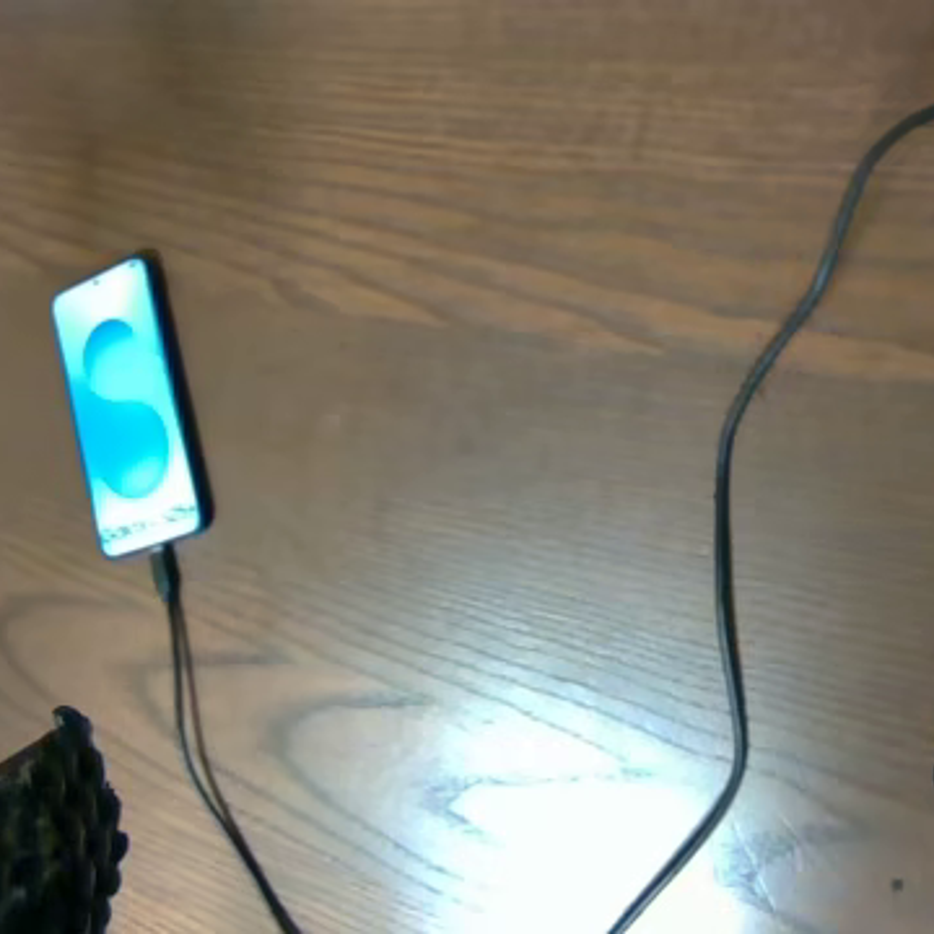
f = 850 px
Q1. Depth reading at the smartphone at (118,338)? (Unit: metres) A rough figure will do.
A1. The depth is 0.47 metres.

